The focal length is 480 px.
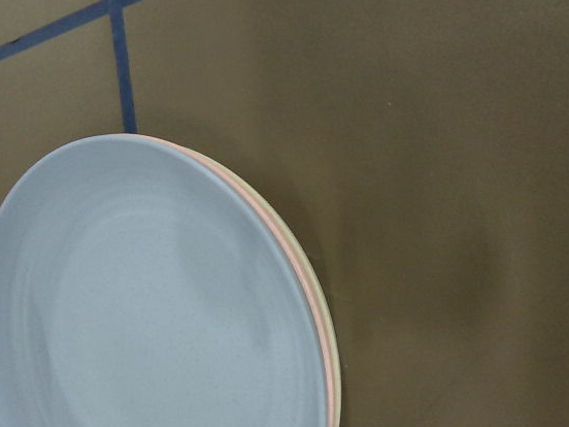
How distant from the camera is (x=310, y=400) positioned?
0.212m

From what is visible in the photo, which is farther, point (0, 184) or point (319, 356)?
point (0, 184)

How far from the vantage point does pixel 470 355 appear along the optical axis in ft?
0.683

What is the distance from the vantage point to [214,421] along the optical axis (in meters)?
0.244

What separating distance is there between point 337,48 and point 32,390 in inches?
10.60

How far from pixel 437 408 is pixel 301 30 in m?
0.187

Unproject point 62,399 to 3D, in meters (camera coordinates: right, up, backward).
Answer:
(-0.136, -0.114, -0.288)

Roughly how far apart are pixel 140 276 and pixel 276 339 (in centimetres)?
8.6

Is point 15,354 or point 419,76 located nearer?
point 419,76

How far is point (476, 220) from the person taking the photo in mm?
205

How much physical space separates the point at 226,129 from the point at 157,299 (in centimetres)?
9.8

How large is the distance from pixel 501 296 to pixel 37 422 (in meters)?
0.273

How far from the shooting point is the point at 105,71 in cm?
28.6

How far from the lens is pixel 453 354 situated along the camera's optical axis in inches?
8.29

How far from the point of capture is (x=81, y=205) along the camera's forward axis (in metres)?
0.265

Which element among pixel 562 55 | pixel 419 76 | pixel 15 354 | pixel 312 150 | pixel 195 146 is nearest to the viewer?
pixel 562 55

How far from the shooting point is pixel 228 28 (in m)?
0.249

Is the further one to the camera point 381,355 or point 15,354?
point 15,354

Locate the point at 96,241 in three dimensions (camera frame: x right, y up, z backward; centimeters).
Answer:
(-10.7, -1.6, -26.9)

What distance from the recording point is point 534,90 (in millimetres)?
194

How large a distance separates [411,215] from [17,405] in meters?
0.263

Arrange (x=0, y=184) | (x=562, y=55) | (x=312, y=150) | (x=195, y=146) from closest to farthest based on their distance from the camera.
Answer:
(x=562, y=55) < (x=312, y=150) < (x=195, y=146) < (x=0, y=184)

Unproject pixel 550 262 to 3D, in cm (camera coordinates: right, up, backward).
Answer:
(10.7, -2.0, -19.5)
